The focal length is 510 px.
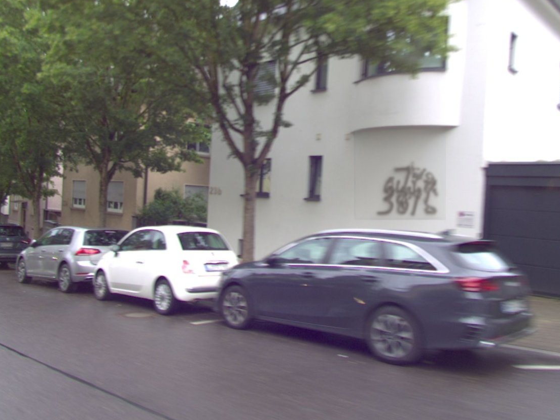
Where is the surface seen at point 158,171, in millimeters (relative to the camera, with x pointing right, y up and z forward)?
(-4706, 1463, 19709)

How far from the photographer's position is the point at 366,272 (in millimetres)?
5839

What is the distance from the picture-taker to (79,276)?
35.1 feet

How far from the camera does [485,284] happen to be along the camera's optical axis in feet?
16.7

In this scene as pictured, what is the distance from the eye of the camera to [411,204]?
12.3m

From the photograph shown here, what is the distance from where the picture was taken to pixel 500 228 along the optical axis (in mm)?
10901

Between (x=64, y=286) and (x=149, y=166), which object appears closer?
(x=64, y=286)

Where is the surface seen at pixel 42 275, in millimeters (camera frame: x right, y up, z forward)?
(-5581, -1494, 12049)

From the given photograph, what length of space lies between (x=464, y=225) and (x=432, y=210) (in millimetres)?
856

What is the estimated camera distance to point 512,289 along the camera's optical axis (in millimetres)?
5177

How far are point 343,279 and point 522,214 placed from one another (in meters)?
6.46

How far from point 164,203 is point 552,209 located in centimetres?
1652

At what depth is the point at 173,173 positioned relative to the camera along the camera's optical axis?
20.1m

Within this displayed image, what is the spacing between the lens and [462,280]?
512 centimetres

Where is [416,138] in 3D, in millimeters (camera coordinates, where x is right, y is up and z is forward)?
(3280, 1671, 12042)

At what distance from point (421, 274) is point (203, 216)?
16386mm

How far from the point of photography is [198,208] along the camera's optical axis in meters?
21.8

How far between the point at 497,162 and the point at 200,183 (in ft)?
52.7

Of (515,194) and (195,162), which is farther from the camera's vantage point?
(195,162)

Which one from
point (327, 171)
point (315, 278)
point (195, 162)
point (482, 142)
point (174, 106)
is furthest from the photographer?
point (195, 162)

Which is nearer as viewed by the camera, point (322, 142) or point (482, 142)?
point (482, 142)

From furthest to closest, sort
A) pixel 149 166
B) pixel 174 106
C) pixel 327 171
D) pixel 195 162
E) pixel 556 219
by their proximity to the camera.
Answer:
pixel 195 162, pixel 149 166, pixel 174 106, pixel 327 171, pixel 556 219

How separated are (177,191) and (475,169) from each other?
514 inches
